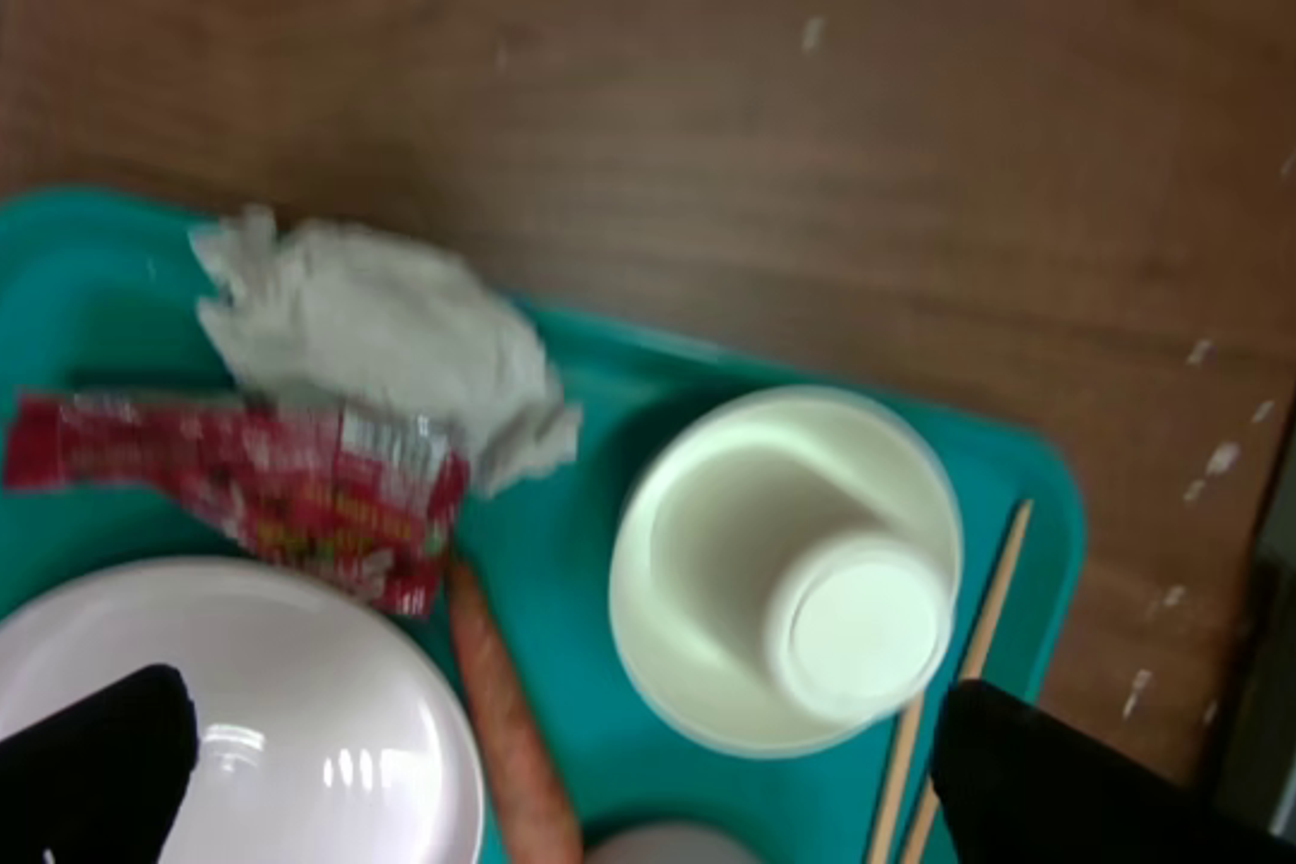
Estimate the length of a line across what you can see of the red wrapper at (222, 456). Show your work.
Physical size ≈ 12.6 cm
Edges: (36, 396), (449, 529)
Size in the image = √((449 - 36)² + (529 - 396)²) = 434 px
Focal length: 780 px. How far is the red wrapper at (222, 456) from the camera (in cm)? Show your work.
Depth = focal length · physical size / size in the image = 780 · 12.6 / 434 = 22.6 cm
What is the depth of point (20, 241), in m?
0.239
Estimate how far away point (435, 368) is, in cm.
22.9
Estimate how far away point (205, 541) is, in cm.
26.8
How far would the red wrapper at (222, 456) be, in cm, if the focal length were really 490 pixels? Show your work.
Depth = focal length · physical size / size in the image = 490 · 12.6 / 434 = 14.2 cm
